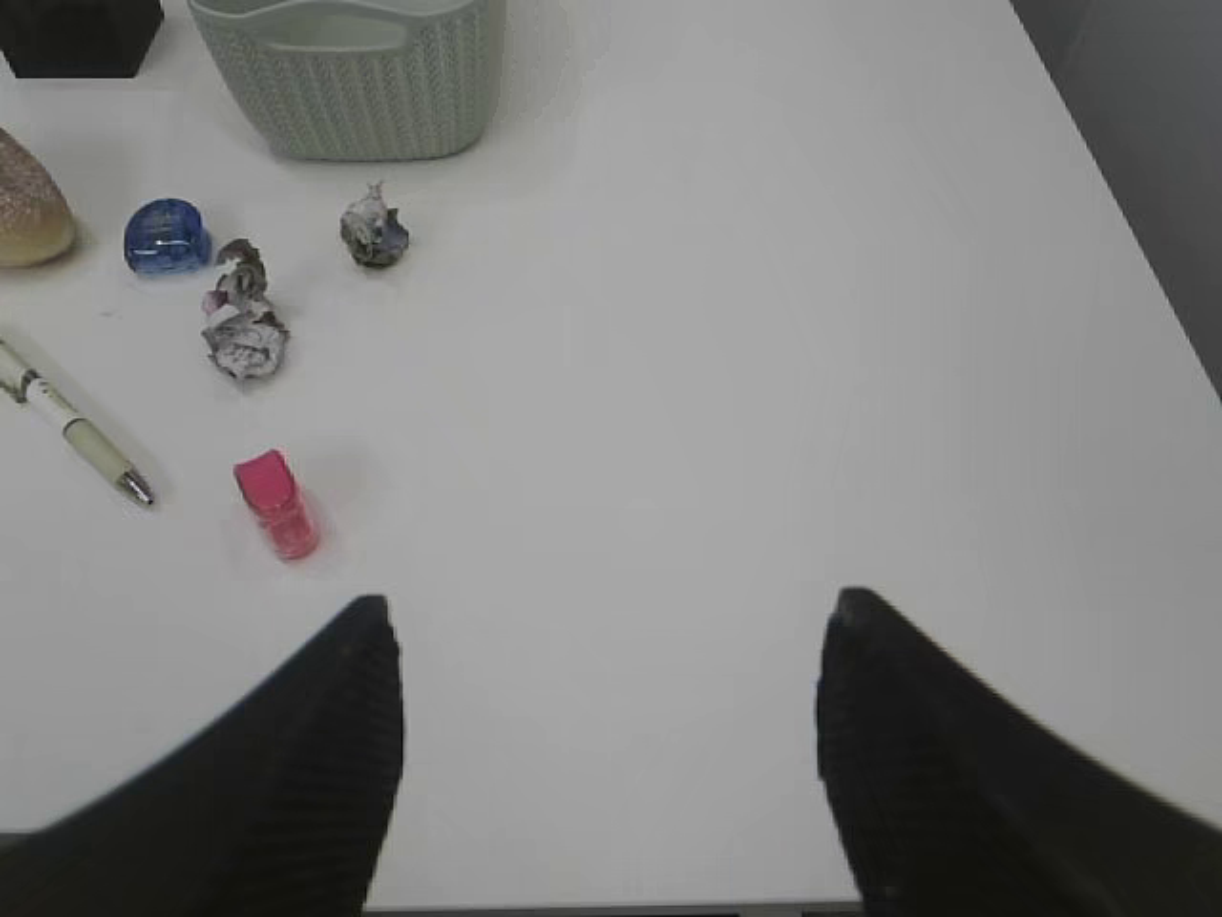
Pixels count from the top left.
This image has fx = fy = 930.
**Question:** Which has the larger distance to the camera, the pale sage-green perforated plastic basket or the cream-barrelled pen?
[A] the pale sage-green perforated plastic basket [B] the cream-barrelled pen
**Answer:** [A] the pale sage-green perforated plastic basket

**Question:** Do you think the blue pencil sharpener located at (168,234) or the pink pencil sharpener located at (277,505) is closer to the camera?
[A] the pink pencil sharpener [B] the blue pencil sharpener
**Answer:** [A] the pink pencil sharpener

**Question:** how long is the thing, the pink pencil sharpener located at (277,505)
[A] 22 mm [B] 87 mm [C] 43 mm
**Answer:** [C] 43 mm

